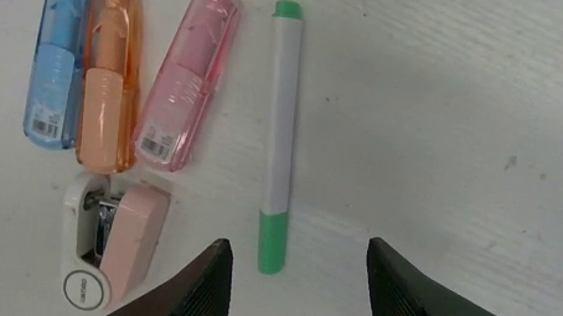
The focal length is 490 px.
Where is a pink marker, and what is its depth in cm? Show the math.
Position in the image: (184, 87)
Opposite edges: (160, 67), (214, 87)
Span in the image = sqrt((214 - 160)^2 + (87 - 67)^2) = 58 px
Physical span ≈ 2.5 cm
Depth = focal length * physical span / span in the image = 490 * 2.5 / 58 = 21.1 cm
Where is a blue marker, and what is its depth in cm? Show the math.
Position in the image: (56, 74)
Opposite edges: (35, 52), (81, 59)
Span in the image = sqrt((81 - 35)^2 + (59 - 52)^2) = 47 px
Physical span ≈ 2.2 cm
Depth = focal length * physical span / span in the image = 490 * 2.2 / 47 = 22.9 cm
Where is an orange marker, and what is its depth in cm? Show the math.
Position in the image: (109, 114)
Opposite edges: (84, 78), (138, 81)
Span in the image = sqrt((138 - 84)^2 + (81 - 78)^2) = 54 px
Physical span ≈ 2.3 cm
Depth = focal length * physical span / span in the image = 490 * 2.3 / 54 = 20.9 cm
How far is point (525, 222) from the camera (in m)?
0.212
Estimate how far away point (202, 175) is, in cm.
23.3
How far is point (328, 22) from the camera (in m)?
0.207
